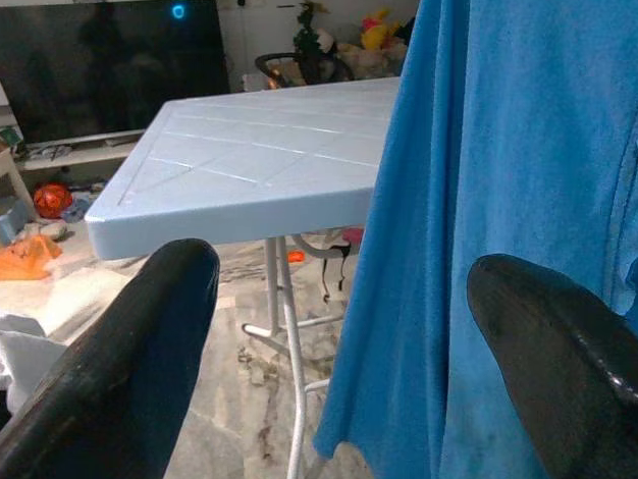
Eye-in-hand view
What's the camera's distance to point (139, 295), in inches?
Approximately 2.9 inches.
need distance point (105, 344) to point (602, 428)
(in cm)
They're about 7.3 centimeters apart.
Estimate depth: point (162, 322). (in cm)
7.0 centimeters from the camera.
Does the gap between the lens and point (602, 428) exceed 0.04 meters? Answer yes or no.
yes
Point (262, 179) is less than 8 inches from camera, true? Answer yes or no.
no
